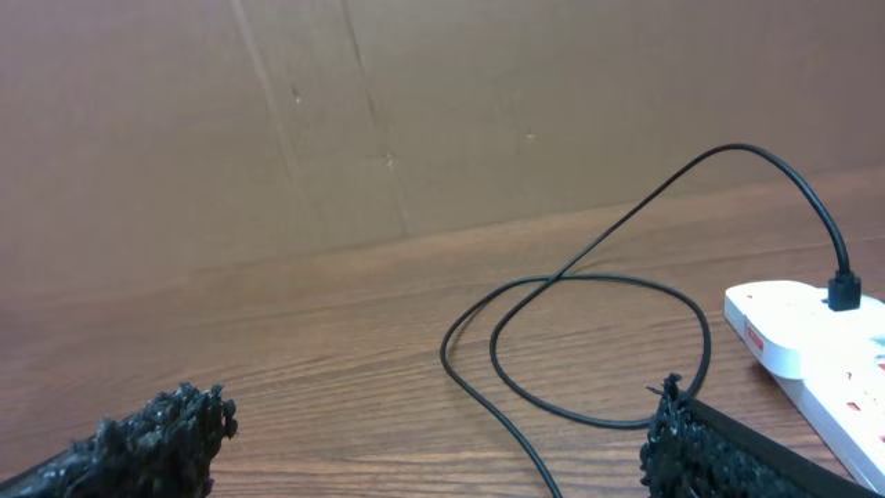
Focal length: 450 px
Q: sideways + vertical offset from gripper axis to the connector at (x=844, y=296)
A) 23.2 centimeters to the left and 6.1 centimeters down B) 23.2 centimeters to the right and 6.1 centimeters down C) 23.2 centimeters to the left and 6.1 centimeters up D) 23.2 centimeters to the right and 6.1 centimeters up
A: B) 23.2 centimeters to the right and 6.1 centimeters down
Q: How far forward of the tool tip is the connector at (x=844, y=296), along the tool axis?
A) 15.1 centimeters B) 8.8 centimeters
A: A) 15.1 centimeters
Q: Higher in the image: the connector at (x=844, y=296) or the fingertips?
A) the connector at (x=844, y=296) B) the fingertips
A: A) the connector at (x=844, y=296)
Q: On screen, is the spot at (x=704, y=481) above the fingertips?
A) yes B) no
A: B) no
